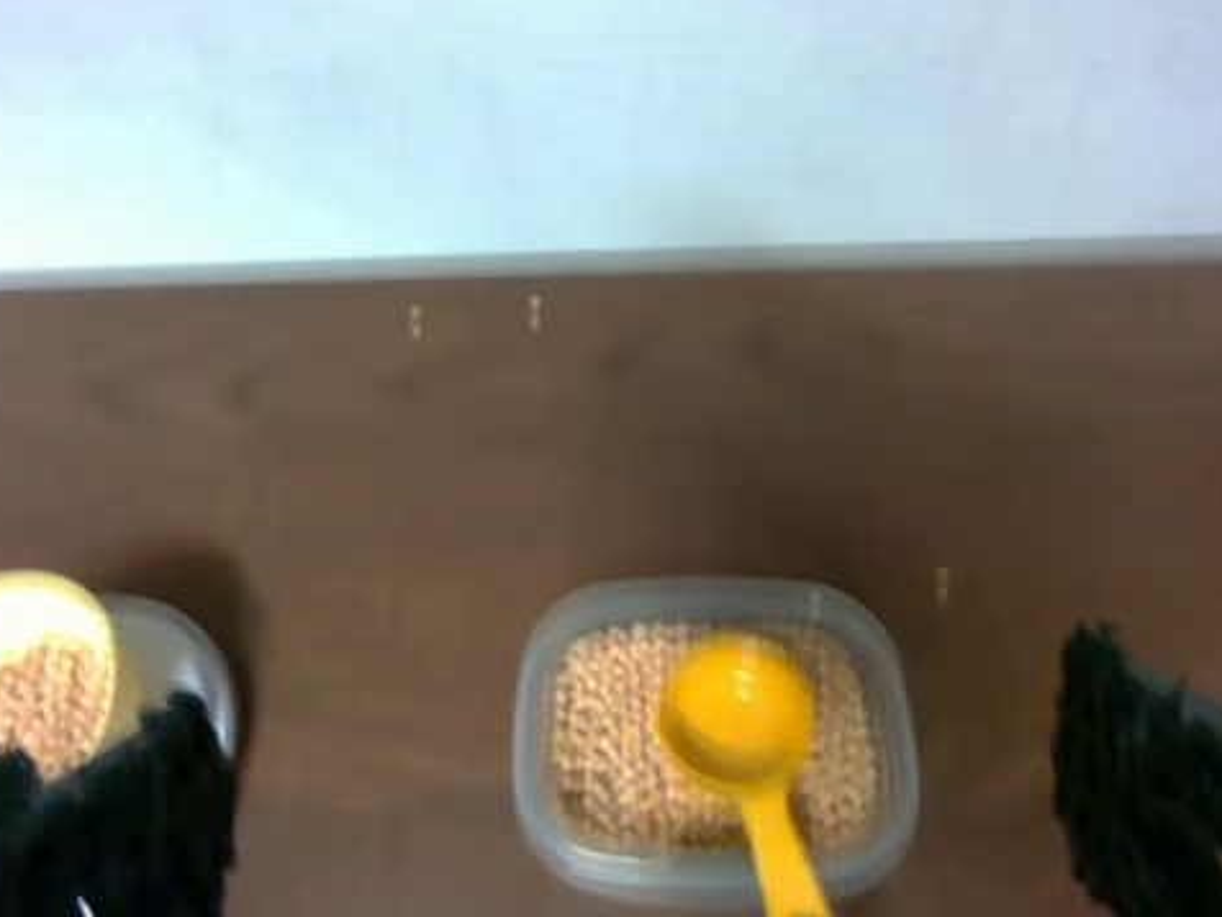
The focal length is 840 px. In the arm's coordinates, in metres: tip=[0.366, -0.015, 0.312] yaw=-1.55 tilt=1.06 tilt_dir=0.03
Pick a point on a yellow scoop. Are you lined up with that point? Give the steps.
Yellow scoop: pixel (735, 702)
Where the gripper would land if lowered straight down: below the image
Gap right in the image ≈ 0.047 m
Gap up in the image ≈ 0.094 m
Image right, in the arm's axes = (cos(yaw), sin(yaw)) = (cos(-1.55), sin(-1.55)) = (0.021, -1.000)
Image up, in the arm's axes = (-sin(yaw), cos(yaw)) = (1.000, 0.021)
Move = gap right × image right + gap up × image up = 0.047 × (0.021, -1.000) + 0.094 × (1.000, 0.021) = (0.095, -0.045) m
New position = tip + move = (0.366, -0.015) + (0.095, -0.045) = (0.461, -0.060) m
Length of the move = √(0.095² + (-0.045)²) = 0.105 m
Lined up (within 0.02 m)? 0.105 ≥ 0.02, so no
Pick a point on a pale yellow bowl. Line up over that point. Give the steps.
Pale yellow bowl: pixel (16, 607)
Where the gripper would land if lowered straight down: below the image
Gap right in the image ≈ -0.275 m
Gap up in the image ≈ 0.133 m
Image right, in the arm's axes = (cos(yaw), sin(yaw)) = (cos(-1.55), sin(-1.55)) = (0.021, -1.000)
Image up, in the arm's axes = (-sin(yaw), cos(yaw)) = (1.000, 0.021)
Move = gap right × image right + gap up × image up = -0.275 × (0.021, -1.000) + 0.133 × (1.000, 0.021) = (0.127, 0.278) m
New position = tip + move = (0.366, -0.015) + (0.127, 0.278) = (0.493, 0.263) m
Length of the move = √(0.127² + 0.278²) = 0.306 m
Already lined up (within 0.02 m)? 0.306 ≥ 0.02, so no
